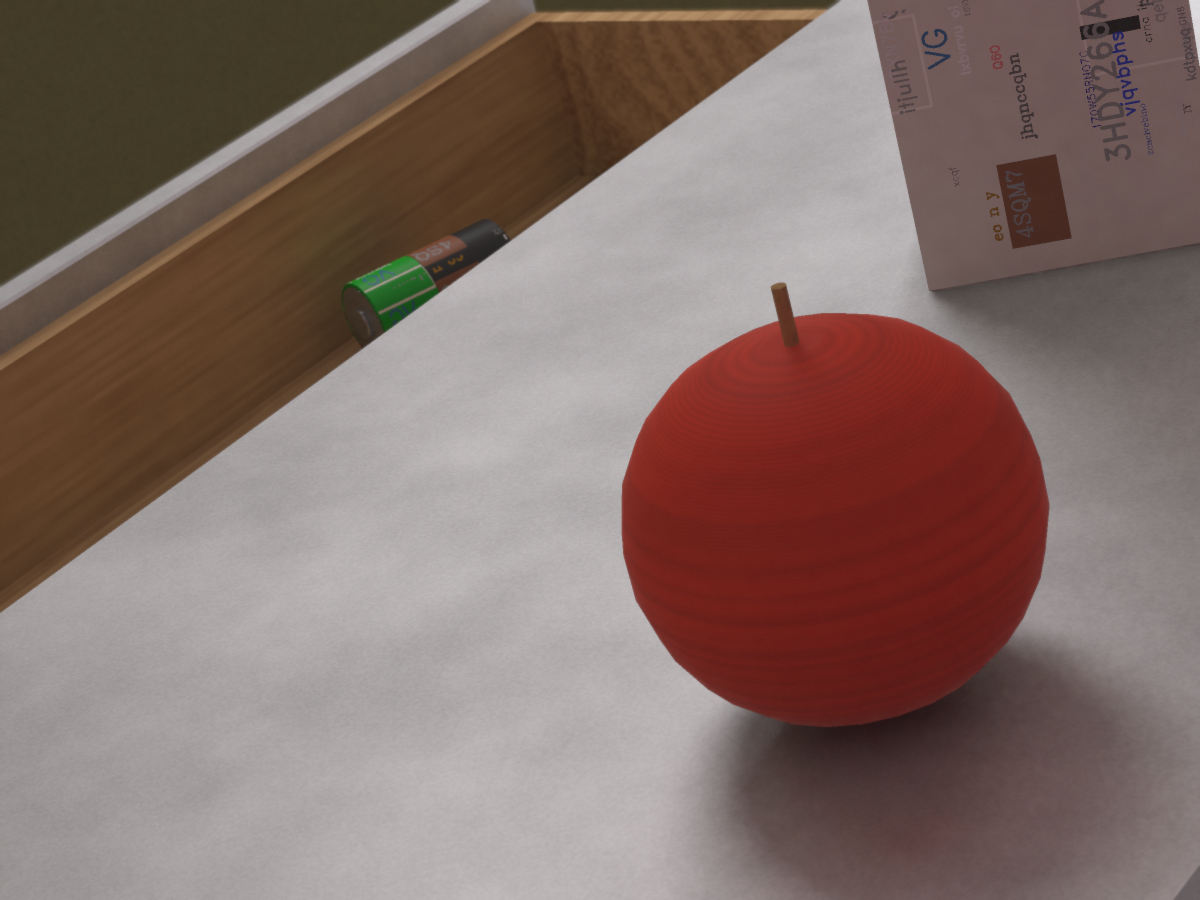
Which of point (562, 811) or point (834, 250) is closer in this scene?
point (562, 811)

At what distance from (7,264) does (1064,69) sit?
3.231 metres

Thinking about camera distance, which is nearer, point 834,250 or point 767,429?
point 767,429

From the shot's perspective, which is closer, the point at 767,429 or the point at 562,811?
the point at 767,429

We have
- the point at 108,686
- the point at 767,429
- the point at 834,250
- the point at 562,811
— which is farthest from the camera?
the point at 834,250

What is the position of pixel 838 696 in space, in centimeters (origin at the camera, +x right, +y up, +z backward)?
(3.7, -3.9, -45.5)

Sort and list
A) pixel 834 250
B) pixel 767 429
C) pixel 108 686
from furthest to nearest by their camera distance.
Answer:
pixel 834 250 → pixel 108 686 → pixel 767 429

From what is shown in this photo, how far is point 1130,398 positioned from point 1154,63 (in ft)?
0.260

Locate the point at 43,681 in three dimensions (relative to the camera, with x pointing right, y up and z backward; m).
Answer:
(-0.108, -0.045, -0.564)

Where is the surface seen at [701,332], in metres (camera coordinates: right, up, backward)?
(0.022, 0.026, -0.636)

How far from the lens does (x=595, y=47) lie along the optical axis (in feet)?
3.106

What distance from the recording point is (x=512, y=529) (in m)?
0.573

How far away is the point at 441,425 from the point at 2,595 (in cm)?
21.8

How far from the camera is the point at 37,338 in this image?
806 mm

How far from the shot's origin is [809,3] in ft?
12.452

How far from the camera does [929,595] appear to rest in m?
0.446

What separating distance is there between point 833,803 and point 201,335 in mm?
427

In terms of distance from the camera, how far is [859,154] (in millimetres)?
708

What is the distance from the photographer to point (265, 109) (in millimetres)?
3702

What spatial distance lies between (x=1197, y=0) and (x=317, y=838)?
37.4 cm

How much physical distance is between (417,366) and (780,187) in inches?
4.14

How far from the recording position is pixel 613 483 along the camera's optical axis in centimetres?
58.1

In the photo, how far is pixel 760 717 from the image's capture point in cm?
48.8
